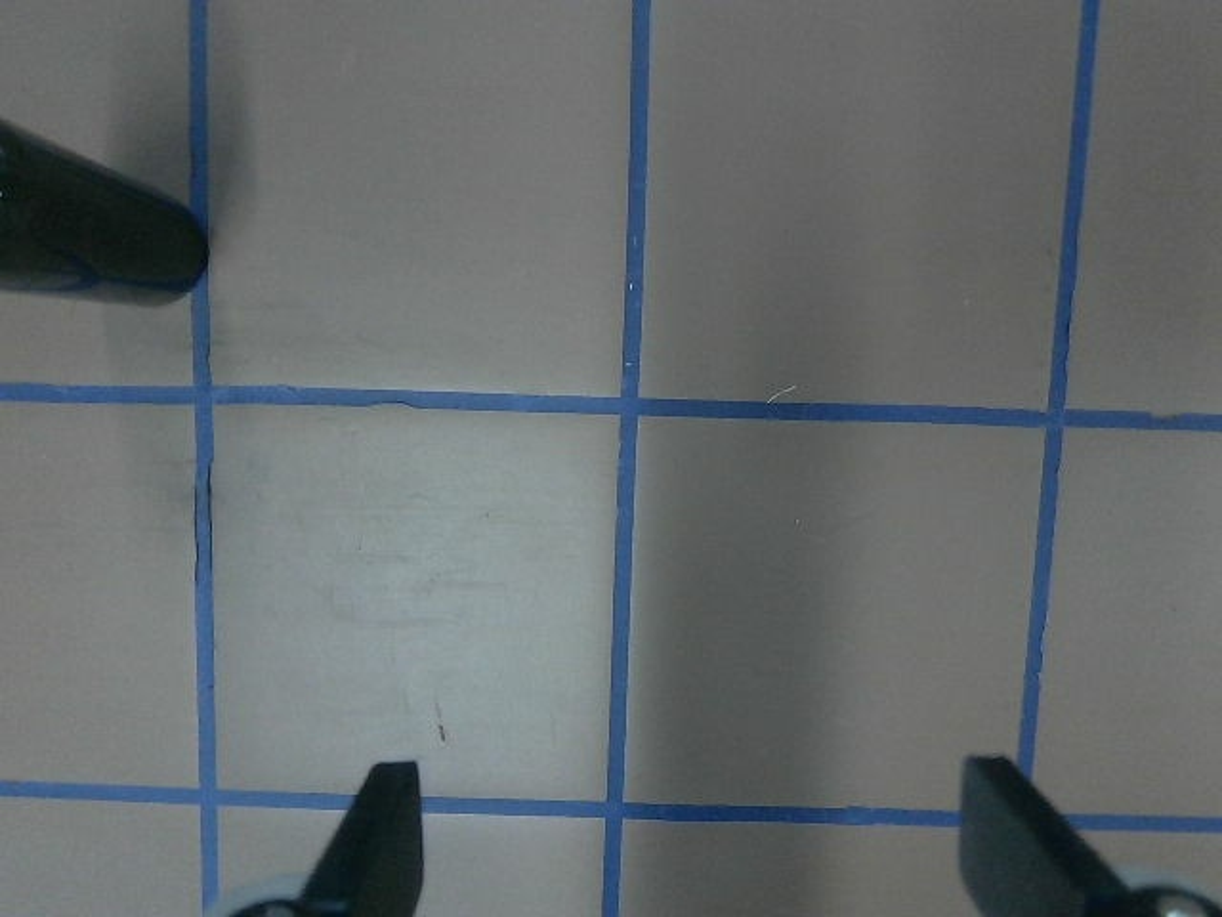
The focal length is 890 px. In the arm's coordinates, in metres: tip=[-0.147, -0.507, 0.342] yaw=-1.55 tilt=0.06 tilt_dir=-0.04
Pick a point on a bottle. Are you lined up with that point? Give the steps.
Bottle: at (86, 234)
Spot straight below the gripper: (641, 531)
Error right in the picture ≈ -0.241 m
Error up in the picture ≈ 0.150 m
Picture right, in the arm's axes = (cos(yaw), sin(yaw)) = (cos(-1.55), sin(-1.55)) = (0.021, -1.000)
Picture up, in the arm's axes = (-sin(yaw), cos(yaw)) = (1.000, 0.021)
Move = error right × picture right + error up × picture up = -0.241 × (0.021, -1.000) + 0.150 × (1.000, 0.021) = (0.145, 0.244) m
New position = tip + move = (-0.147, -0.507) + (0.145, 0.244) = (-0.002, -0.263) m
Distance to move = √(0.145² + 0.244²) = 0.284 m
Lined up (within 0.02 m)? 0.284 ≥ 0.02, so no
